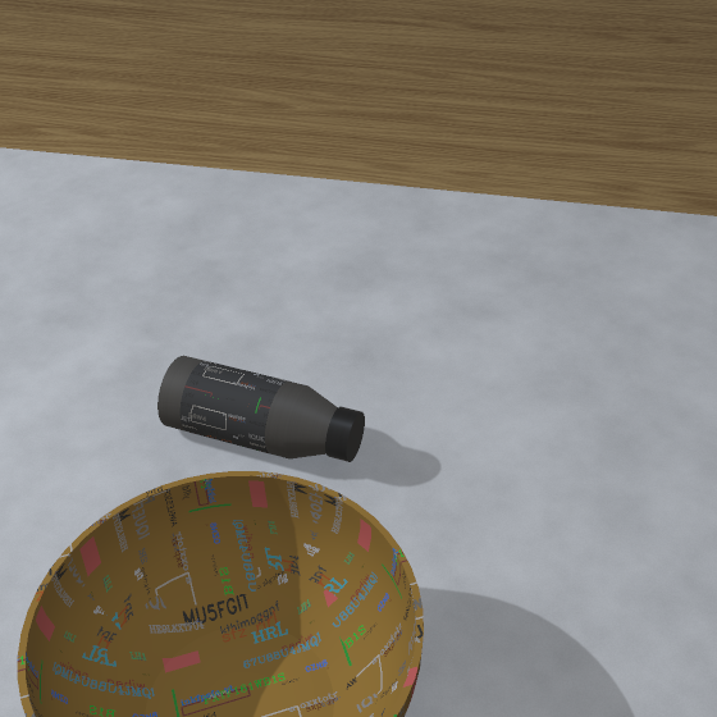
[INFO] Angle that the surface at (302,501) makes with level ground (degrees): 83°
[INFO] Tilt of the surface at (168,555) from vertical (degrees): 26°
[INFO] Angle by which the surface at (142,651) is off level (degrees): 42°
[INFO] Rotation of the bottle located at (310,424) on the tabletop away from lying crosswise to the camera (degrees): 21°
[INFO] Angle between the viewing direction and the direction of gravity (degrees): 48°
